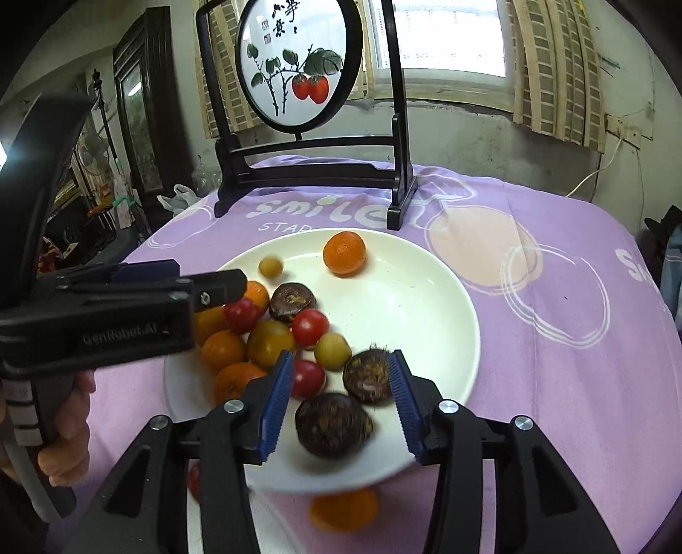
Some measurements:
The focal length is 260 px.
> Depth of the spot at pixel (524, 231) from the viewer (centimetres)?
27.8 centimetres
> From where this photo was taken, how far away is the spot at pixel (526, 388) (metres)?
0.155 metres
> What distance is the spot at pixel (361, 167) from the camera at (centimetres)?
37.5 centimetres
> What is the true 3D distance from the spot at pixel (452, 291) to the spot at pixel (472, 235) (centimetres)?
13.0 centimetres
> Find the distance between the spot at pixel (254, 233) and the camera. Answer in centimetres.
35.8 centimetres
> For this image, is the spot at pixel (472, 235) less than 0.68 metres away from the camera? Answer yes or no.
yes
